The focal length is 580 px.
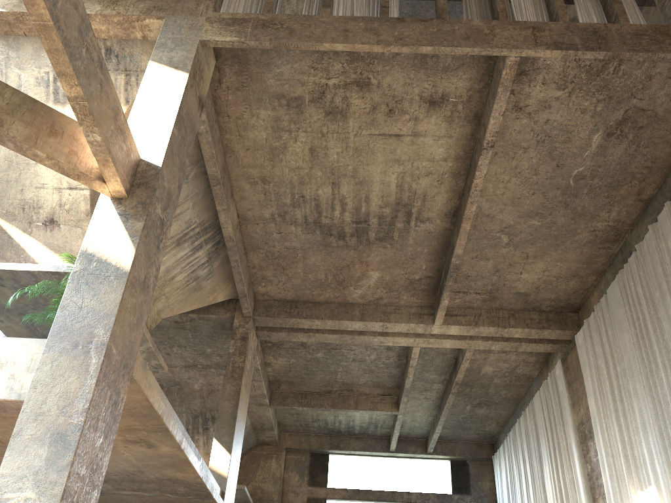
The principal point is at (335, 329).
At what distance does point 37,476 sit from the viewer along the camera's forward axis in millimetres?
4862

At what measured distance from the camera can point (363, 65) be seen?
9.01 meters

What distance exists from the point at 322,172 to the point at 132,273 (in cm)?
576

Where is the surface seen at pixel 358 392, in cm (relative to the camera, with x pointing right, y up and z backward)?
(75, -209, -1903)

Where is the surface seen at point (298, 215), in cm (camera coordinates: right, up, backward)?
(-77, 236, -1197)

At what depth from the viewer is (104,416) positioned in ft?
18.1

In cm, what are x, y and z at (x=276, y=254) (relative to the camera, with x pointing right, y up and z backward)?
(-133, 170, -1310)

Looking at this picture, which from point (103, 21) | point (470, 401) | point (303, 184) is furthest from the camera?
point (470, 401)

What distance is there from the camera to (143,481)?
9.71 m

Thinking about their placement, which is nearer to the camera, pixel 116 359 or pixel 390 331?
pixel 116 359

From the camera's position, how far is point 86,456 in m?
5.17

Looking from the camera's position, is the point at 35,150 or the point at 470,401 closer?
the point at 35,150

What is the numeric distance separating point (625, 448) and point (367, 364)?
774 centimetres

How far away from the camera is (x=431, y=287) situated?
13.8 meters

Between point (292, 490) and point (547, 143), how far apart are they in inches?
620

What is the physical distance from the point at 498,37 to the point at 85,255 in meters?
6.37

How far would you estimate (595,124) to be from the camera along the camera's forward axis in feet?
31.8

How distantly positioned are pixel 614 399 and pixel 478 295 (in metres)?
3.87

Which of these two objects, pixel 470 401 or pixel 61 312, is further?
pixel 470 401

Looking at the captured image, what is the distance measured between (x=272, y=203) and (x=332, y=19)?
13.2 ft

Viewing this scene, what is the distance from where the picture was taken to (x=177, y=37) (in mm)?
8202

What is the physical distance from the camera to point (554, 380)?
15.4m

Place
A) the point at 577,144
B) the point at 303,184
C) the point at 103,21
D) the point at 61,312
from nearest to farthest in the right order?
the point at 61,312 → the point at 103,21 → the point at 577,144 → the point at 303,184
